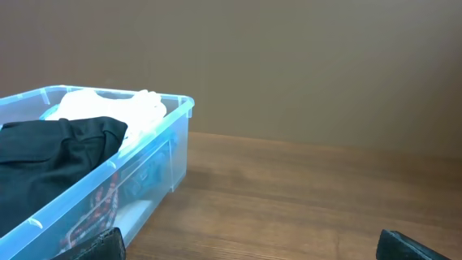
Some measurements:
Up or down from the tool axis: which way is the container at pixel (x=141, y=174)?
down
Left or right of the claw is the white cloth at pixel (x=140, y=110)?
left
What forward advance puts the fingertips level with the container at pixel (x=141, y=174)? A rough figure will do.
8 in
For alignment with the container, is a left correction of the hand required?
yes
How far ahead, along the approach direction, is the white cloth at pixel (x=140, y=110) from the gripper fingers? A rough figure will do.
12 in
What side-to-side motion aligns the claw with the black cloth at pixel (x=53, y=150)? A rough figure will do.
left: 8 in
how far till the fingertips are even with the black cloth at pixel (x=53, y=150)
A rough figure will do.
6 in
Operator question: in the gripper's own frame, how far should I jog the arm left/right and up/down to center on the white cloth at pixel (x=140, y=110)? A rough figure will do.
left: 7 in, down: 2 in
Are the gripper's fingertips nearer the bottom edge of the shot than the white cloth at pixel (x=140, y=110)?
yes
